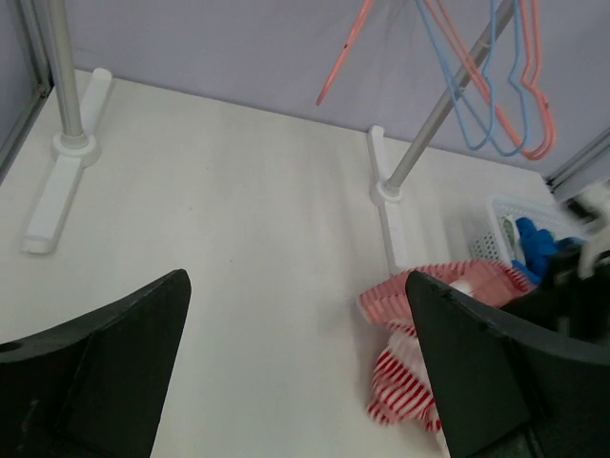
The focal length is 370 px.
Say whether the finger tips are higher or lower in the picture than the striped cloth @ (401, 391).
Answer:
Higher.
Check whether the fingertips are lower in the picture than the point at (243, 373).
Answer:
No.
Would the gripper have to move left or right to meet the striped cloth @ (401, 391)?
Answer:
Right!
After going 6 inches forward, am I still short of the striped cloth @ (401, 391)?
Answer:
No.
